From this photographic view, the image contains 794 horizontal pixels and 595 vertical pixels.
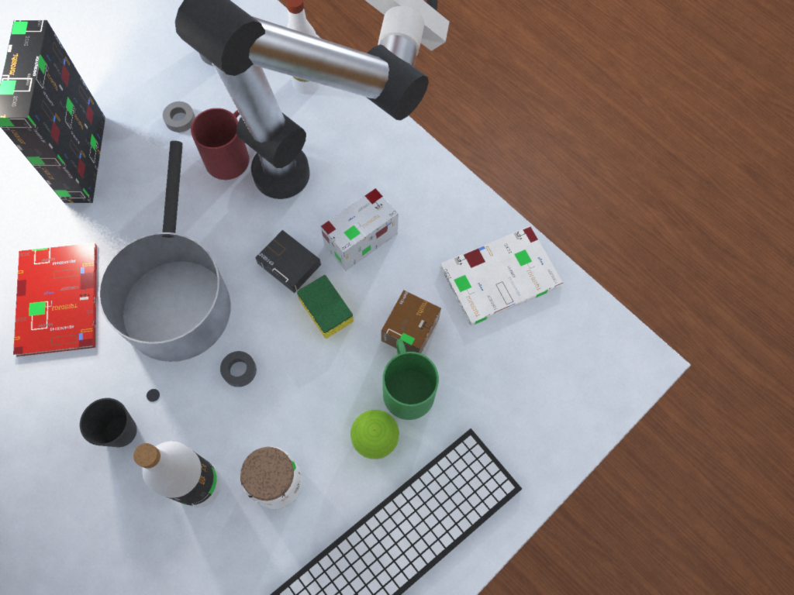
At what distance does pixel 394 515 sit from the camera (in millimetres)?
1231

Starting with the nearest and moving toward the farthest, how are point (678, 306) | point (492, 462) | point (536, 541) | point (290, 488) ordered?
point (290, 488) < point (492, 462) < point (536, 541) < point (678, 306)

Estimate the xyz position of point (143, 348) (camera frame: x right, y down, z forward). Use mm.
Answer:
(-424, 85, 1268)

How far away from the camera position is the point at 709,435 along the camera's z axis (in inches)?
85.90

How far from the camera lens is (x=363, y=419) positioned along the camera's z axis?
1236mm

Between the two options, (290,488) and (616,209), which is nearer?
(290,488)

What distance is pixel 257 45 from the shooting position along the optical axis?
1.050 m

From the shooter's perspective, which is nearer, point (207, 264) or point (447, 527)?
point (447, 527)

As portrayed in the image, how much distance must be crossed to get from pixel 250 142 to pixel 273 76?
29.7 cm

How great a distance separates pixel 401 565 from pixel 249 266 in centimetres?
59.1

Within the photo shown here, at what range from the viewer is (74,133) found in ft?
4.454

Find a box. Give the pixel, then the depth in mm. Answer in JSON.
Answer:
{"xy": [50, 111], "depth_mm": 1263}

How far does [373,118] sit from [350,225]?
0.966 feet

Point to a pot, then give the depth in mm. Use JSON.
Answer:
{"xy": [166, 287], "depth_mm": 1381}

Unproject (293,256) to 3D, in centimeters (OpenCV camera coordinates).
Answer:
(-18.8, -7.5, 137.9)

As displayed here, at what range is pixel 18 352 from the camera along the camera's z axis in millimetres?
1325

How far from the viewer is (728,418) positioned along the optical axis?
2.200 meters

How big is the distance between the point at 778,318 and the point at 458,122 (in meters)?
1.181

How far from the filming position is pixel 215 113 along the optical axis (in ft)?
4.605
